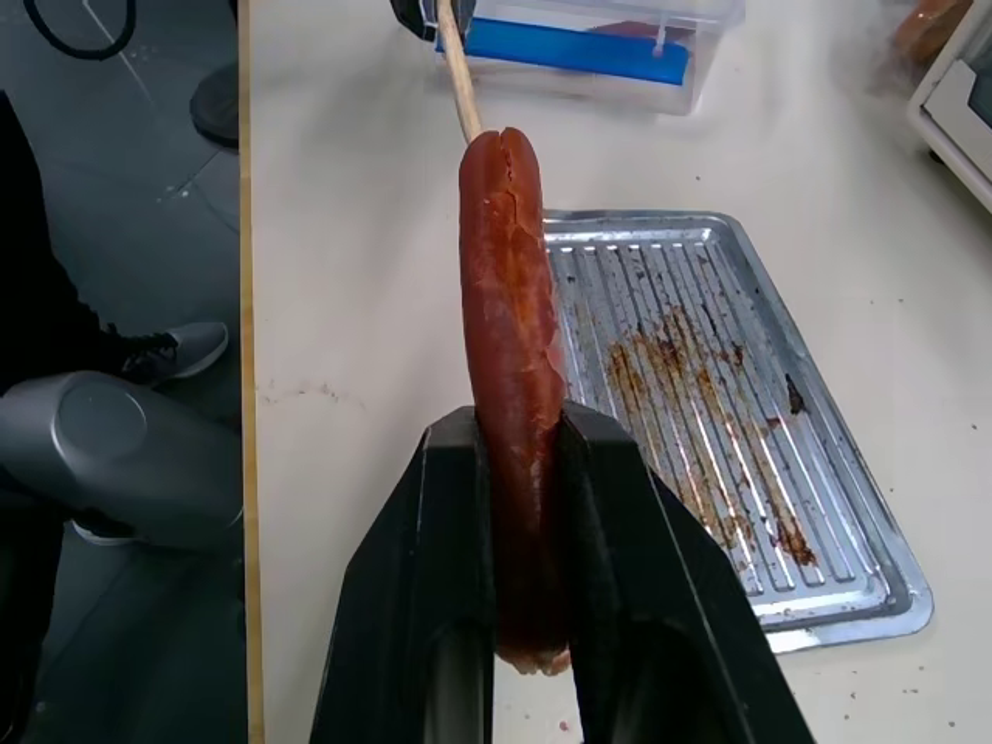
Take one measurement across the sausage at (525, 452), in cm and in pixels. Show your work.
Physical size ≈ 8.8 cm
Opposite edges: (490, 132), (549, 671)
Size in pixels = √((549 - 490)² + (671 - 132)²) = 542 px
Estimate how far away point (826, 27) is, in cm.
43.6
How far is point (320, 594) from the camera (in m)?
0.225
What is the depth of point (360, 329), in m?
0.286
